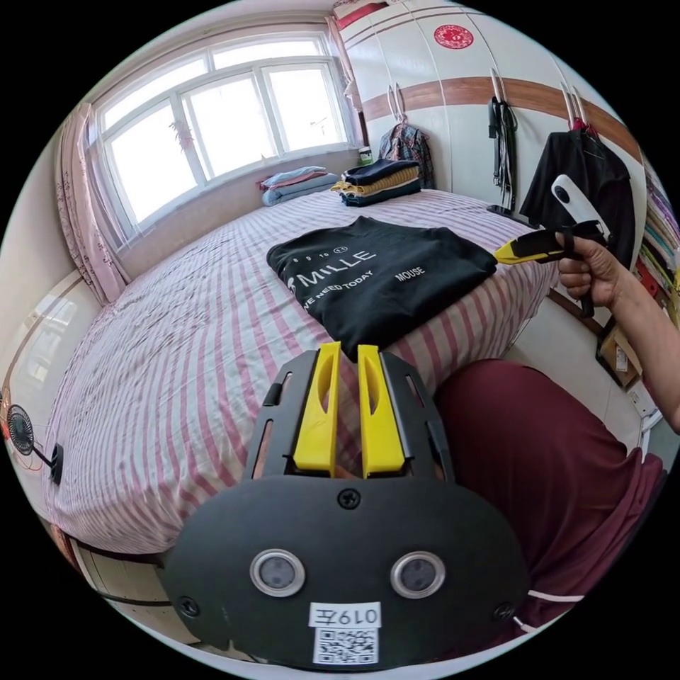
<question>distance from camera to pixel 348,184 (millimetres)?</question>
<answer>Around 1028 mm.</answer>
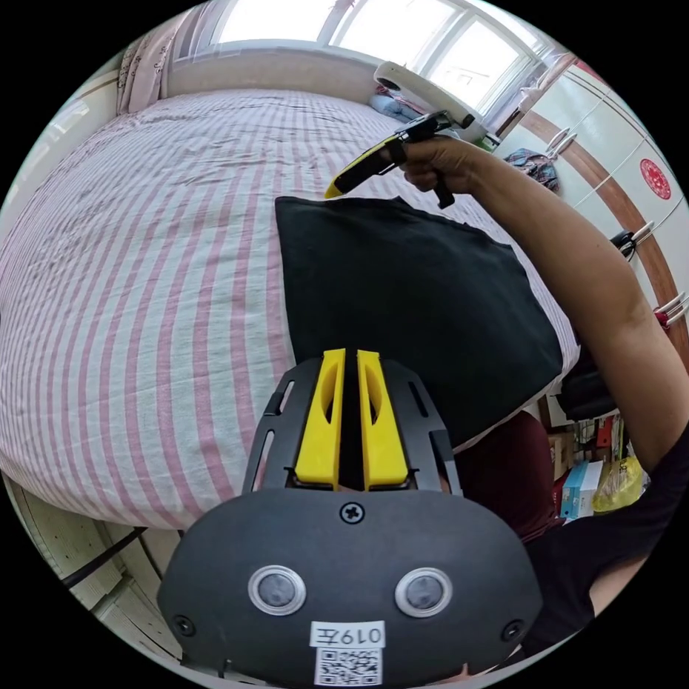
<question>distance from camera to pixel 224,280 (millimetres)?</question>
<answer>Around 289 mm.</answer>
